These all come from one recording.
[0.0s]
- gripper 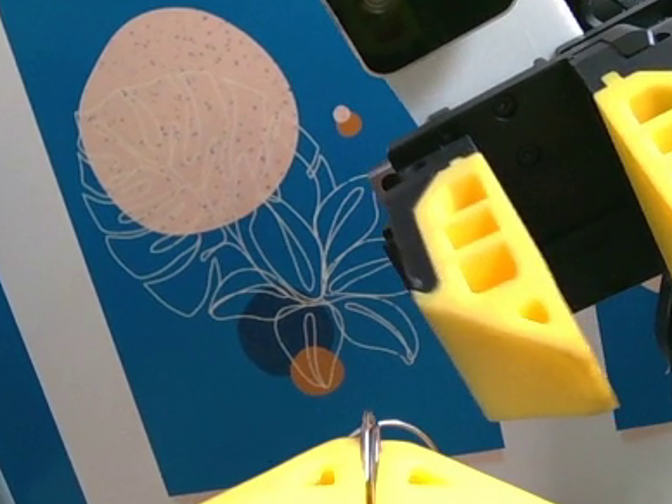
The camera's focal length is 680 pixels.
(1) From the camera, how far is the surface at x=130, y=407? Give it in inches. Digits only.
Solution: 32.9
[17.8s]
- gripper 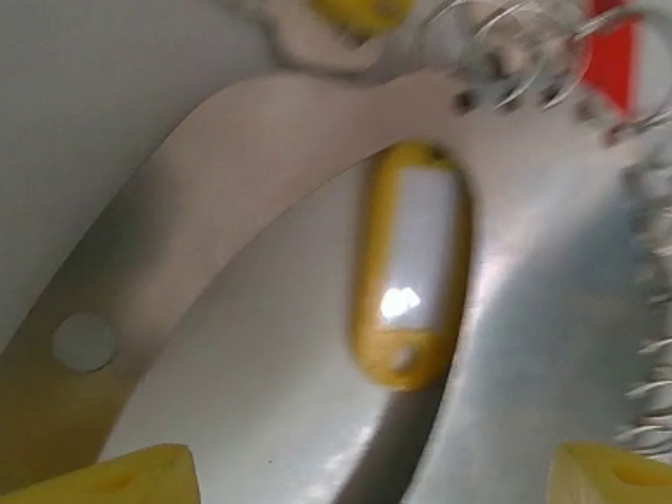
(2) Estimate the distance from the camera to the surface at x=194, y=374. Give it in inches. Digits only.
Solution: 4.6
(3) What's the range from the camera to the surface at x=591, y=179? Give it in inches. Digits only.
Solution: 5.7
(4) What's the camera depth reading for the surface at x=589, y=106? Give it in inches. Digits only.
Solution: 5.6
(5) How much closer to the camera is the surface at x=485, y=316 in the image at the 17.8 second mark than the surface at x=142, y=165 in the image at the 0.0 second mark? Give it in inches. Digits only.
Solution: 23.6
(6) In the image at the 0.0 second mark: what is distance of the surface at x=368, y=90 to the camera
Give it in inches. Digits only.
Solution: 26.6
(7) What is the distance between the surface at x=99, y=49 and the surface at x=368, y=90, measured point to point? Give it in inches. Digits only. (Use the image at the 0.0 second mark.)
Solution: 11.1
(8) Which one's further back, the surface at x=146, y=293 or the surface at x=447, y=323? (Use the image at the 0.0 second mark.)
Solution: surface at x=146, y=293
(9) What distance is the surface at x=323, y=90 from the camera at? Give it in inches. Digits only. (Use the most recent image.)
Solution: 4.7
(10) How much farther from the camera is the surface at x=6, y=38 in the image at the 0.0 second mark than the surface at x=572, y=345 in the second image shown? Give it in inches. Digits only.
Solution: 22.2
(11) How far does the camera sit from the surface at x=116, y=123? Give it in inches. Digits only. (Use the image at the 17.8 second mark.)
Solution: 4.2
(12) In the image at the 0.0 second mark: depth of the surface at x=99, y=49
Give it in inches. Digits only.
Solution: 27.7
